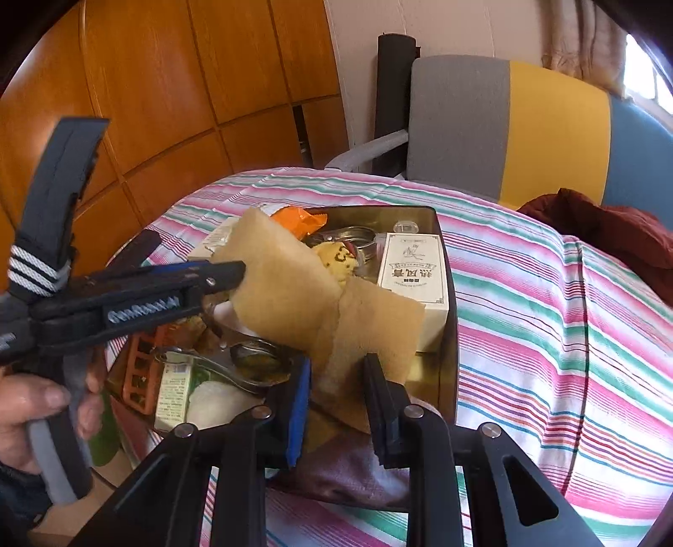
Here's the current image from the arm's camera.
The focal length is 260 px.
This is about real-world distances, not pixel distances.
[request] Measure the straight-line distance from the spot at (329, 90) to the spot at (293, 135). No need to be exact.
[reply] From the spot at (329, 90) to the spot at (293, 135) it is 37 centimeters.
[request] Please tell me the depth of the spot at (531, 333) as seen from the camera. No need to be exact.
[reply] The range from the camera to the spot at (531, 333) is 18 centimeters.
[request] Estimate, in the real 3D scene, the distance from the spot at (159, 360) to the spot at (296, 477). No need to be exact.
[reply] The real-world distance between the spot at (159, 360) and the spot at (296, 477) is approximately 15 centimeters.
[request] What's the camera's distance to the spot at (296, 477)? No need to be exact.
[reply] From where the picture was taken, the spot at (296, 477) is about 12 centimeters away.
[request] please estimate depth for the spot at (159, 360)
No need to be exact.
[reply] From the viewpoint of this photo, the spot at (159, 360) is 18 centimeters away.
[request] Checking: how far is the spot at (293, 135) from my camera right now? No need to be exact.
[reply] By my estimate, the spot at (293, 135) is 100 centimeters from the camera.
